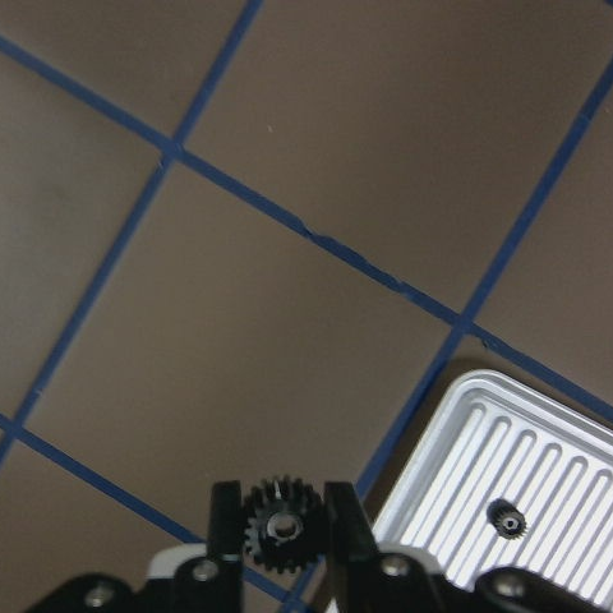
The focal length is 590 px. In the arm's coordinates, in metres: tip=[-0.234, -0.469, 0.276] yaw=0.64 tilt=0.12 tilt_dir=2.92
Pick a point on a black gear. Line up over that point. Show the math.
Black gear: pixel (282, 507)
Going straight down, the gripper lands at: (283, 524)
Error right in the picture ≈ 0.000 m
Error up in the picture ≈ 0.009 m
Picture right, in the arm's axes = (cos(yaw), sin(yaw)) = (cos(0.64), sin(0.64)) = (0.802, 0.597)
Picture up, in the arm's axes = (-sin(yaw), cos(yaw)) = (-0.597, 0.802)
Move = error right × picture right + error up × picture up = 0.000 × (0.802, 0.597) + 0.009 × (-0.597, 0.802) = (-0.005, 0.007) m
New position = tip + move = (-0.234, -0.469) + (-0.005, 0.007) = (-0.239, -0.462) m
Distance to move = √((-0.005)² + 0.007²) = 0.009 m
Lined up before the move (within 0.02 m)? 0.009 < 0.02, so yes
